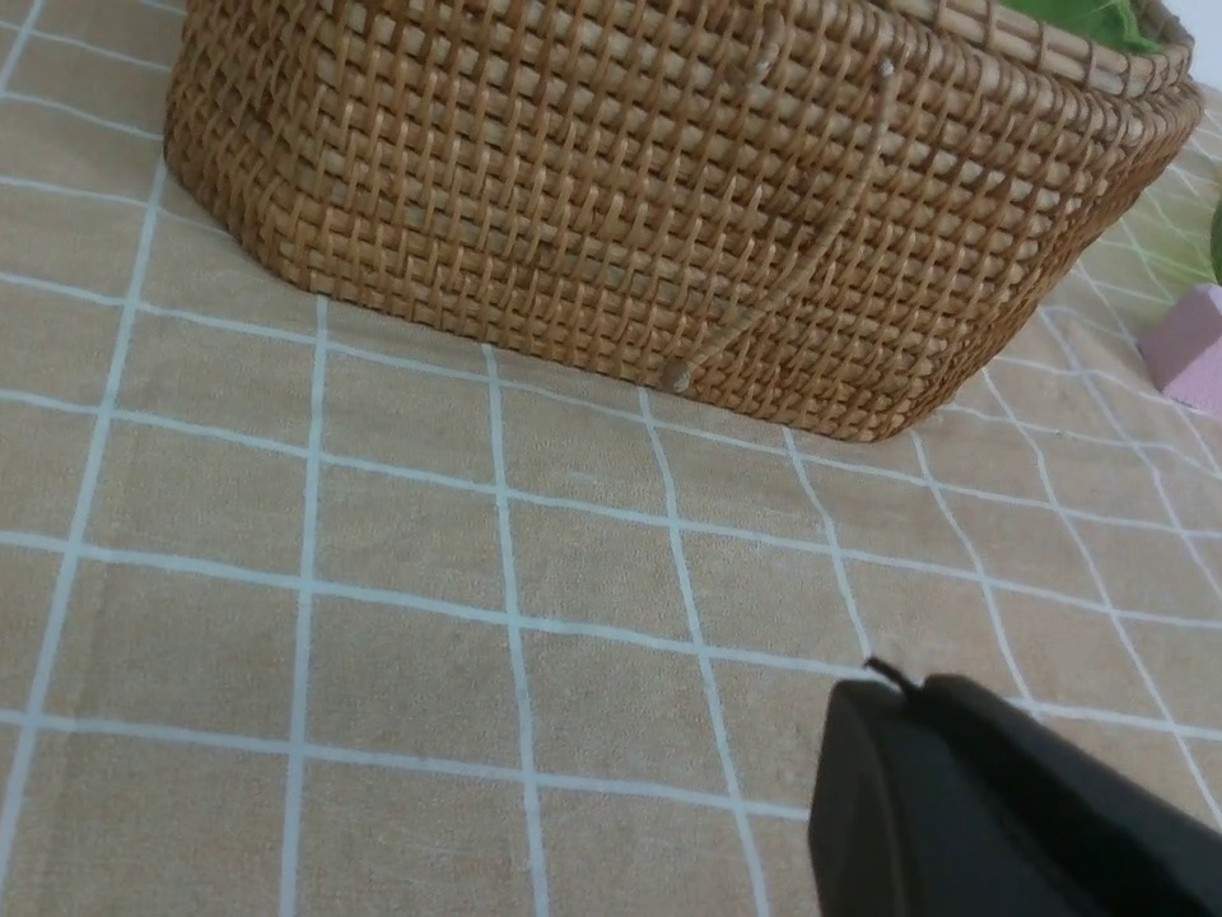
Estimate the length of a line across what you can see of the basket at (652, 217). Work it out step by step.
Physical size ≈ 23.6 cm
Edges: (219, 221), (1114, 221)
Size in the image = 1114 − 219 = 895 px
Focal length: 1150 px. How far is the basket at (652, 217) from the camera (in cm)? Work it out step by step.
Depth = focal length × physical size ÷ size in the image = 1150 × 23.6 ÷ 895 = 30.3 cm
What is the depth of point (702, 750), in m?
0.26
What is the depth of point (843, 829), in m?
0.11
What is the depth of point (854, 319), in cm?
30.3
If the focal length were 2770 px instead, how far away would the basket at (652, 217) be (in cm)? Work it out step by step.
Depth = focal length × physical size ÷ size in the image = 2770 × 23.6 ÷ 895 = 73.0 cm
